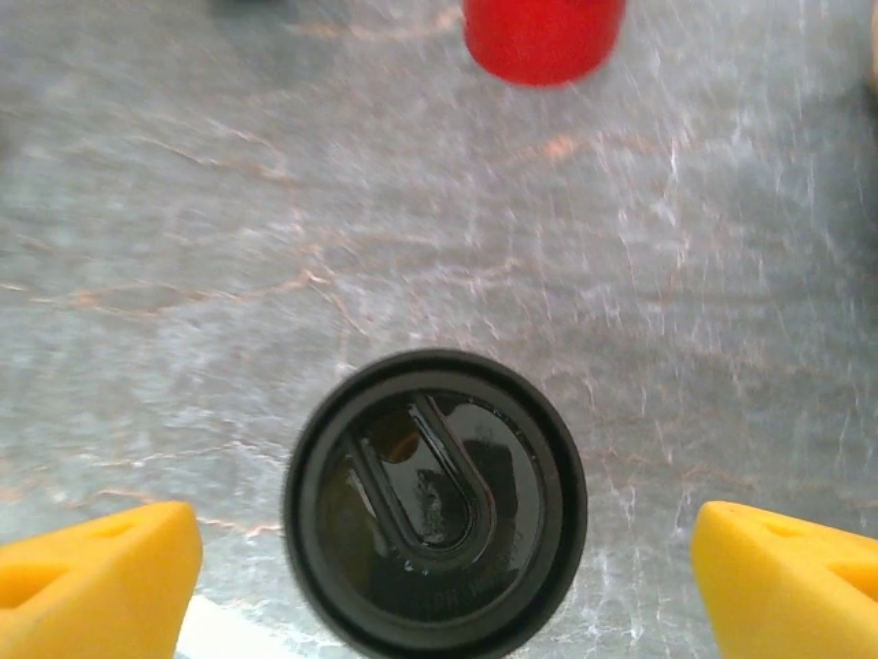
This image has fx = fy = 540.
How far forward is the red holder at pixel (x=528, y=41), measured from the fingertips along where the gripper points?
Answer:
243 millimetres
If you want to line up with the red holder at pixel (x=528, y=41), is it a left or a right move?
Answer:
right
